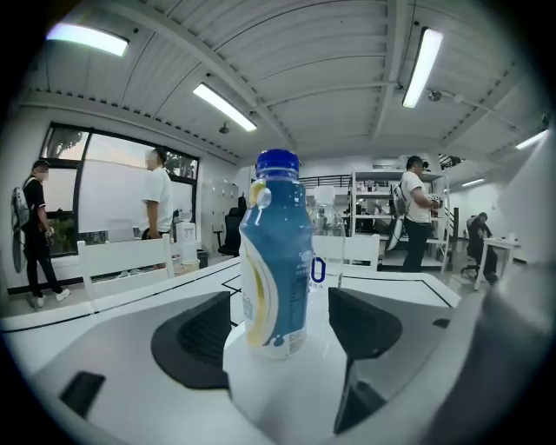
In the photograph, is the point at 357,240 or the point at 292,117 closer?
the point at 357,240

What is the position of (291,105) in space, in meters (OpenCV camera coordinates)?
(0.193, -2.080, 1.799)

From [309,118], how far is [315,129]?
37.7cm

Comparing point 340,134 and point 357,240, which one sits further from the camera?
point 340,134

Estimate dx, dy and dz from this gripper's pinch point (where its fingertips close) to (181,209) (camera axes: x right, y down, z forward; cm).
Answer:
(-200.1, -38.7, 215.6)

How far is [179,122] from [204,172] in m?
1.391

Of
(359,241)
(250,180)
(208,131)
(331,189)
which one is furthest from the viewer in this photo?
(250,180)

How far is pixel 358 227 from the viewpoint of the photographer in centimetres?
357.2

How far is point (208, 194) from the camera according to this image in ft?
9.203

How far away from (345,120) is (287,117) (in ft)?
3.804

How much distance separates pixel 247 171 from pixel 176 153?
245.9 centimetres

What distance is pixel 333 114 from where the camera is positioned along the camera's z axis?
6.286 ft

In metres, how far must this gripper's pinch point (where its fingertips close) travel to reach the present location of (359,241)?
0.527

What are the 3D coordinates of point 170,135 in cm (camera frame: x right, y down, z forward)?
(-233.1, -192.9, 197.2)

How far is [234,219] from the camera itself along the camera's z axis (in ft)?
7.811

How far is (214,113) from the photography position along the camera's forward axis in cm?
185.8

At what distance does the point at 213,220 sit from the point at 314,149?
9.732ft

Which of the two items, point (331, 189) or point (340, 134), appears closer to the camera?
point (331, 189)

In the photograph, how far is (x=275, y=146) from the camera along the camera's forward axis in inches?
127.99

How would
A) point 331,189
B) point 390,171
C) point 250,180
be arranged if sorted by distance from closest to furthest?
point 331,189 → point 390,171 → point 250,180

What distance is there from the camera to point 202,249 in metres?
2.959

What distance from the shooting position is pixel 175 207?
2610mm

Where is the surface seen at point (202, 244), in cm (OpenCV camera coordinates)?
(-191.3, 47.3, 295.6)

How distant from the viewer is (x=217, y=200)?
291.7 centimetres

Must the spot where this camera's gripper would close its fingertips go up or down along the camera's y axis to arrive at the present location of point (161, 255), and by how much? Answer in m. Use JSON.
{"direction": "down", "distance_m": 0.067}

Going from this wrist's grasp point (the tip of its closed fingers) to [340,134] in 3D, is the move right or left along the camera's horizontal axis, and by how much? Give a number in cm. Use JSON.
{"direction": "right", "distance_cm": 139.0}

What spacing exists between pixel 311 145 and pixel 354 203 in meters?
1.837
